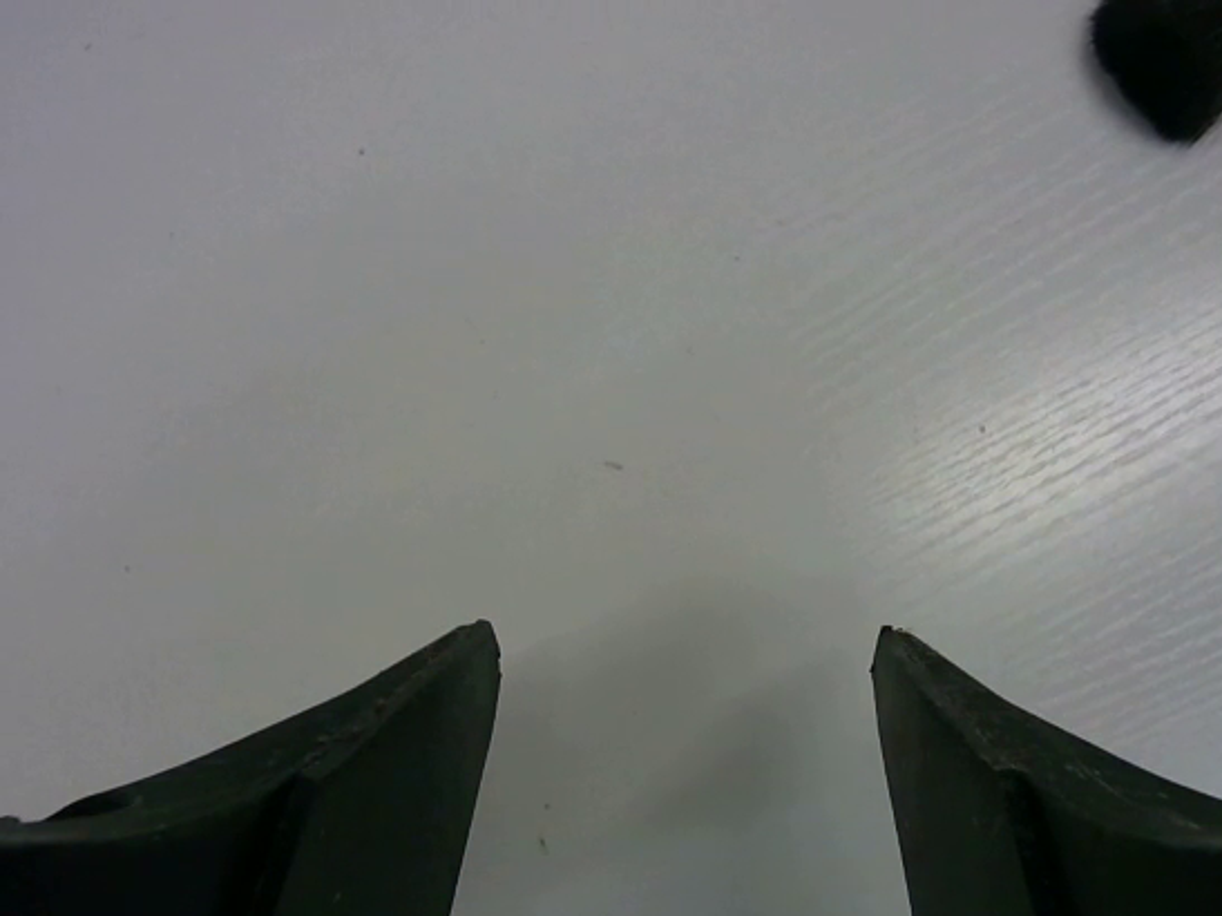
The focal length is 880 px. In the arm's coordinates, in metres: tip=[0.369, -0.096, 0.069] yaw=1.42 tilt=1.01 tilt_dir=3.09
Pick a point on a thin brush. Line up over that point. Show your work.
Thin brush: at (1185, 56)
Where the gripper would land: (732, 646)
Offset right in the picture ≈ 0.105 m
Offset up in the picture ≈ 0.128 m
Picture right, in the arm's axes = (cos(yaw), sin(yaw)) = (cos(1.42), sin(1.42)) = (0.150, 0.989)
Picture up, in the arm's axes = (-sin(yaw), cos(yaw)) = (-0.989, 0.150)
Move = offset right * picture right + offset up * picture up = 0.105 * (0.150, 0.989) + 0.128 * (-0.989, 0.150) = (-0.111, 0.123) m
Target = tip + move = (0.369, -0.096) + (-0.111, 0.123) = (0.258, 0.027) m
Distance to move = sqrt((-0.111)^2 + 0.123^2) = 0.166 m
Lined up before the move (within 0.02 m)? 0.166 >= 0.02, so no
